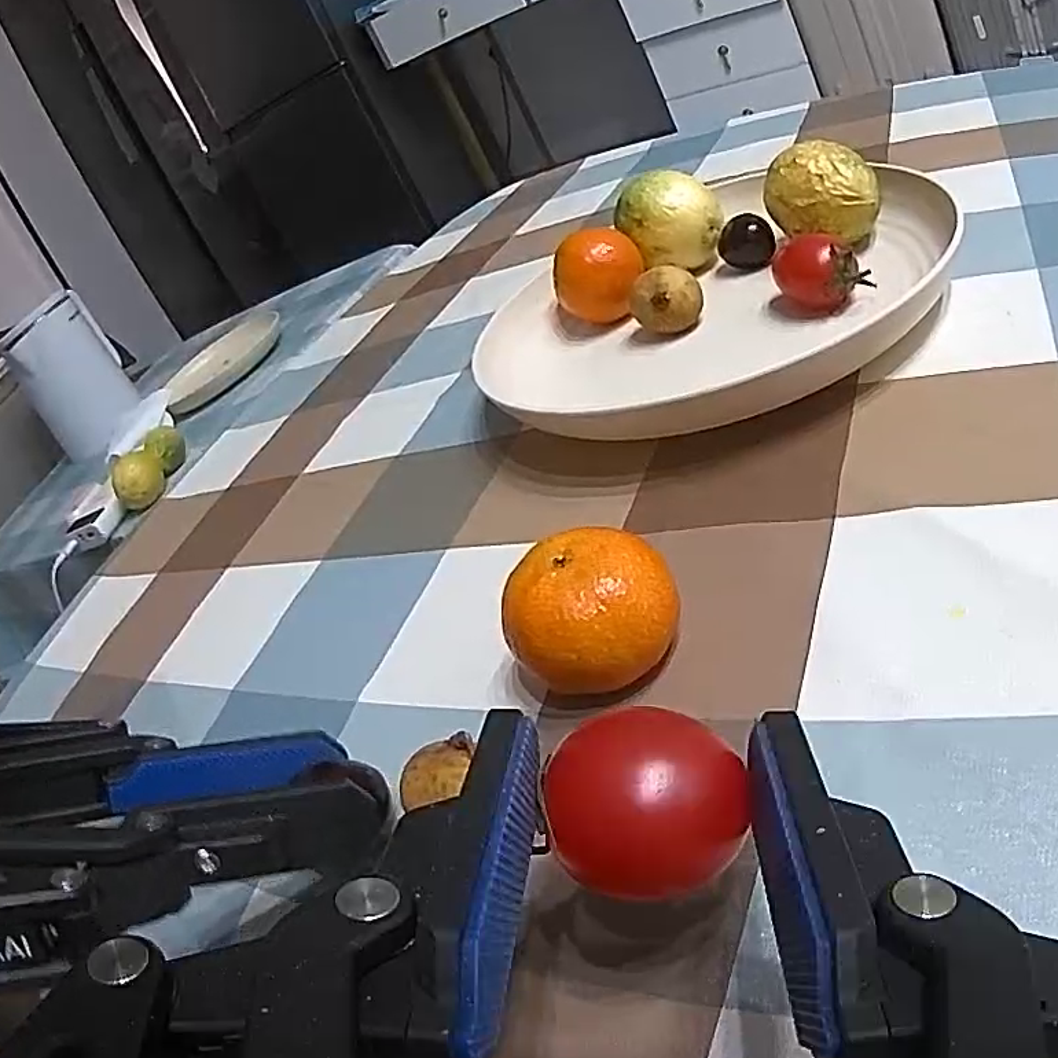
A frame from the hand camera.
the orange at pixel <588, 603> width (real) (centimetres): 4.1
the plate at pixel <253, 337> distance to camera (centimetres): 96.1
